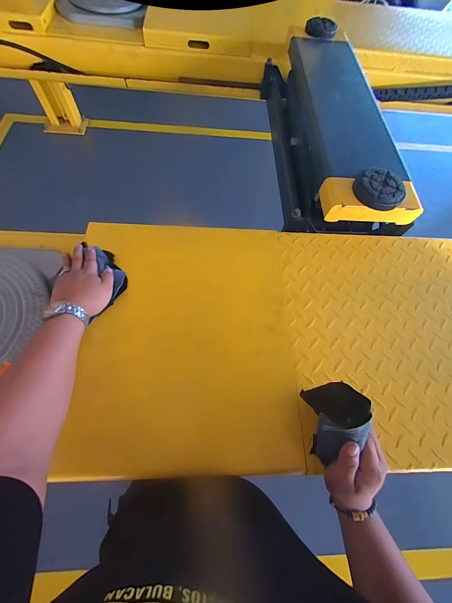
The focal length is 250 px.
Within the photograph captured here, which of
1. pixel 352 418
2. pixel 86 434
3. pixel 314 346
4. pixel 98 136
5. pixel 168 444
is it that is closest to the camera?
pixel 352 418

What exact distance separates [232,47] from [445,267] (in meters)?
1.172

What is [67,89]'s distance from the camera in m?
1.903

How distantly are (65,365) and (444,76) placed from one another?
1783 mm

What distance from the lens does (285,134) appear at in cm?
90.4

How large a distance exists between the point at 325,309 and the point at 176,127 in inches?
92.29

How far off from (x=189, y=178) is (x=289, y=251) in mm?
2201

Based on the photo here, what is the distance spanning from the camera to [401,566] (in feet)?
1.075

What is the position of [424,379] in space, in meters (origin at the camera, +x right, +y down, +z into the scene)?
(0.378, 0.148, 0.472)

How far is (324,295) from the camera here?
20.98 inches

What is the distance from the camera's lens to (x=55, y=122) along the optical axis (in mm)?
2098

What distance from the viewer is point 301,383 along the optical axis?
45.2 centimetres

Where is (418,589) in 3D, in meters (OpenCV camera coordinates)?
(0.245, 0.366, 0.316)

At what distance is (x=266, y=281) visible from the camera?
1.752 ft

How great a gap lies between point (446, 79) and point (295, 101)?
80.8 cm

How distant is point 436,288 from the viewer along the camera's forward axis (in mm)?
560

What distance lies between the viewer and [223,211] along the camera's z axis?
2468 millimetres

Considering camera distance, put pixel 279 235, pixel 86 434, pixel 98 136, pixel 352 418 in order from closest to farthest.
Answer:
pixel 352 418
pixel 86 434
pixel 279 235
pixel 98 136

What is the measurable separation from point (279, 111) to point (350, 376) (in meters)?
1.031

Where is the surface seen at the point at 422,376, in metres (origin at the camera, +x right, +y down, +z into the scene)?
(0.375, 0.143, 0.474)

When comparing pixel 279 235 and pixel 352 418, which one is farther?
pixel 279 235

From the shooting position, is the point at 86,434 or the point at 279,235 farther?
the point at 279,235

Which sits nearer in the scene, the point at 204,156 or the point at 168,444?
the point at 168,444
